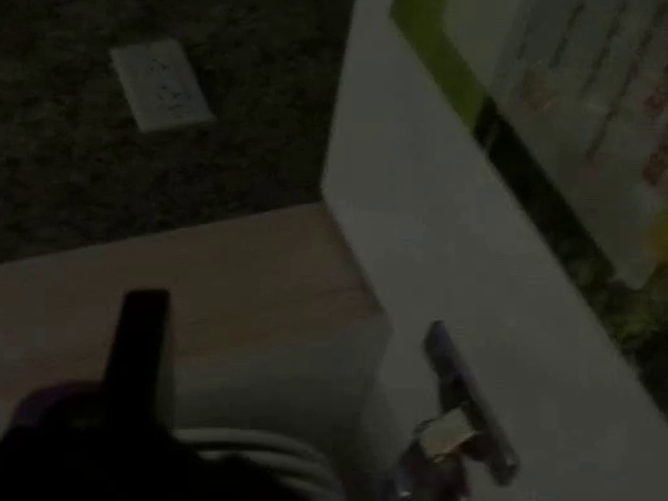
Which is closer to the camera if you compare the metal hinge located at [455, 428] and point [576, 459]?

Point [576, 459] is nearer the lens.

Which is closer to the camera if you compare point [39, 45] and point [517, 264]?

Point [517, 264] is nearer the lens.

Which is closer to the camera if you compare point [63, 327] and point [332, 209]?

Point [63, 327] is nearer the lens.

